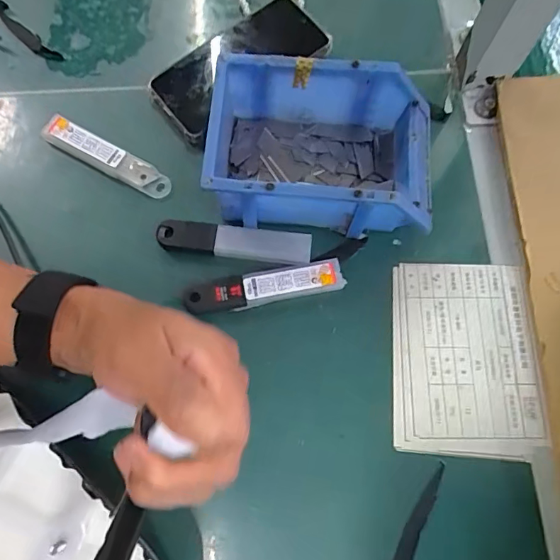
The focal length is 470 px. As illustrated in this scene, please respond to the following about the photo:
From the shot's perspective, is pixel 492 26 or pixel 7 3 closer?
pixel 492 26

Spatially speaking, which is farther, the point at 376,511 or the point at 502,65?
the point at 502,65

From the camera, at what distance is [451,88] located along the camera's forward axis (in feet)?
1.48

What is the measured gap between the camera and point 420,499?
35.1cm

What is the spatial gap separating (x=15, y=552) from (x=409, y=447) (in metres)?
0.28

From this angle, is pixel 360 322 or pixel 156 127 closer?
pixel 360 322

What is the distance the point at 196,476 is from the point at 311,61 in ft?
1.00

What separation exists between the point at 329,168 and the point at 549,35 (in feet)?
0.86

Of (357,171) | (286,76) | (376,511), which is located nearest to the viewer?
(376,511)

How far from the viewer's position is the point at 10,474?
0.29 metres

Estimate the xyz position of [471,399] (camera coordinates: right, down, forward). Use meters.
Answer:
(0.149, 0.093, 0.372)

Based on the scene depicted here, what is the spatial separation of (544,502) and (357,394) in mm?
153

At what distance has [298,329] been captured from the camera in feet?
1.26

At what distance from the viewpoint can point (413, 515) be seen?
0.35m

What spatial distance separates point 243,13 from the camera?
464mm

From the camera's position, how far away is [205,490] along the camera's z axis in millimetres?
190

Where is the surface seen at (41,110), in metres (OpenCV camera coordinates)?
(-0.233, -0.166, 0.459)

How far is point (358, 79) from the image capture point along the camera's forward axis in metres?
0.38

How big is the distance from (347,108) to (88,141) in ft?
0.75

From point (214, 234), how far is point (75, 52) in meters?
0.24

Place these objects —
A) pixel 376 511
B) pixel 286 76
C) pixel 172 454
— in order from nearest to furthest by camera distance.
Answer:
1. pixel 172 454
2. pixel 376 511
3. pixel 286 76

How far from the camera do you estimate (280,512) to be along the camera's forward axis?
13.69 inches

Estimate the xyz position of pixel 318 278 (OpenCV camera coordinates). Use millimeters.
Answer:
(31, -1, 384)
